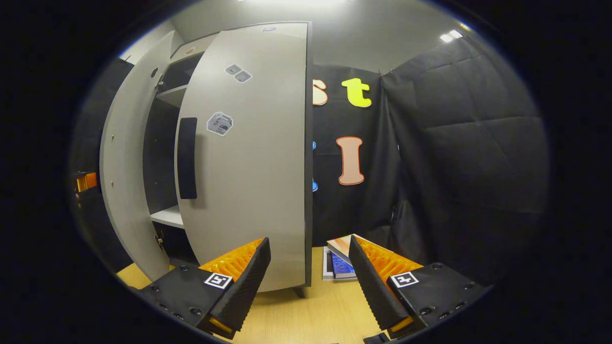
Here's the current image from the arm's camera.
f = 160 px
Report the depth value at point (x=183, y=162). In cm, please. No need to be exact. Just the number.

20

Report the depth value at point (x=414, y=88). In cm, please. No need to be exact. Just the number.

64

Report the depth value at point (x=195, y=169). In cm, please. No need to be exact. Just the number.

23

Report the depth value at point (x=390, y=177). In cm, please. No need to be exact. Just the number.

88

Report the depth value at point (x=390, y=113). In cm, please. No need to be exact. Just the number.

90

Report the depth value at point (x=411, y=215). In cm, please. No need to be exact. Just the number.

77

